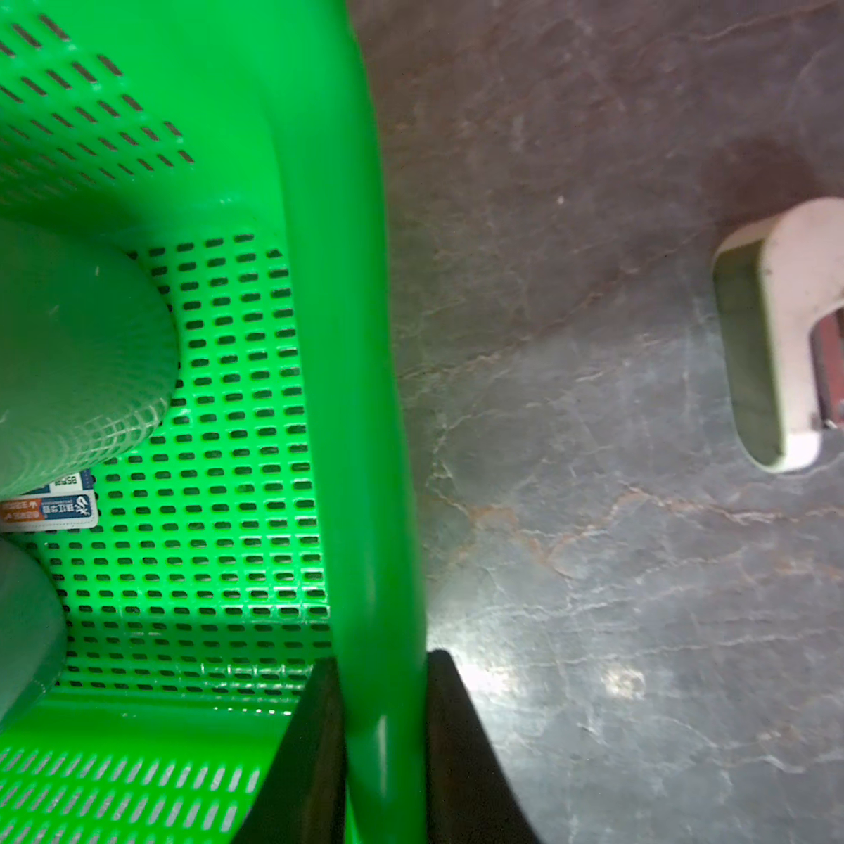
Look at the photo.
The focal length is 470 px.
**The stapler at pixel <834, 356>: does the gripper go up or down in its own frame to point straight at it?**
Up

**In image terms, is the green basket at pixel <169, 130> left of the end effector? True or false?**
True

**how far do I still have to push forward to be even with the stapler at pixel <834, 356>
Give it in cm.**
5.6 cm

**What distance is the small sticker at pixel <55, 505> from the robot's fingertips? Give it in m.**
0.167 m

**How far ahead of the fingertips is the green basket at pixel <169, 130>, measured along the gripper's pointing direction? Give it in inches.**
3.3 in

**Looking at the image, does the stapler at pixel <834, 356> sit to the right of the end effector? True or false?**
True

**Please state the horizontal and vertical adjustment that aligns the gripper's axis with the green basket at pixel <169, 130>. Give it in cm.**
5.8 cm to the left; 9.5 cm up

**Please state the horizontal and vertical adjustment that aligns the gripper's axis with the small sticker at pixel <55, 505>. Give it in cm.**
13.4 cm to the left; 3.0 cm down

